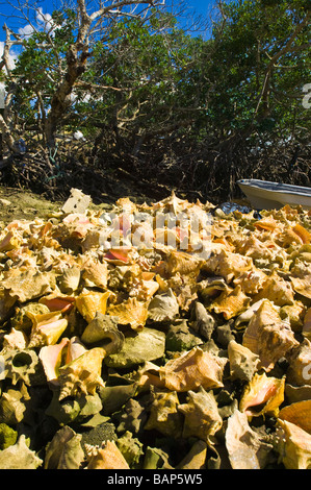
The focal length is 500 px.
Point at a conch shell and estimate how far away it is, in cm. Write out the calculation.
Pixel: (268, 336)
Opposite edges: (263, 301), (273, 367)
Apparent size = √((273 − 263)² + (367 − 301)²) = 67 px
True size ≈ 19.0 cm
Depth = focal length × true size / apparent size = 500 × 19.0 / 67 = 141.8 cm
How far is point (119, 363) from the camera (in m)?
1.411
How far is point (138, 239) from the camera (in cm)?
179.6
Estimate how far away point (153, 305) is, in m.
1.531
